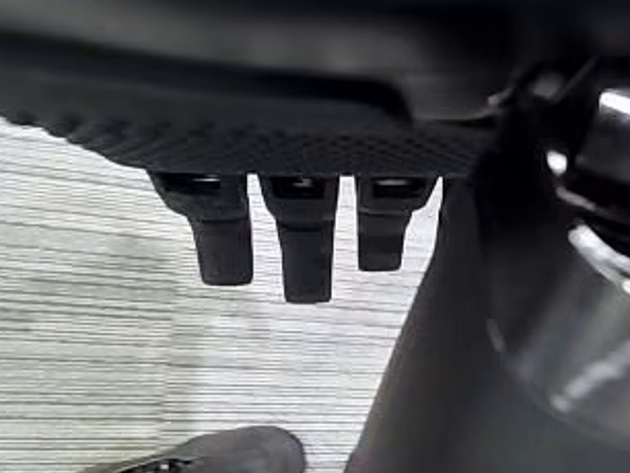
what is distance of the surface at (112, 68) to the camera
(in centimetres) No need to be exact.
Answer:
That's 6cm.
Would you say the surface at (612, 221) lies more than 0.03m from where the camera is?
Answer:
Yes
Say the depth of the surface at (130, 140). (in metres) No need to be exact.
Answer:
The depth is 0.08m.
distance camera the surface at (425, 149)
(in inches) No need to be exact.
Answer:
3in, roughly.
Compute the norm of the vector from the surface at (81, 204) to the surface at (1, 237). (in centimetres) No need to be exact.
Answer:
About 7cm apart.
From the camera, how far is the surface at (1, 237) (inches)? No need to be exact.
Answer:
Depth: 22in.
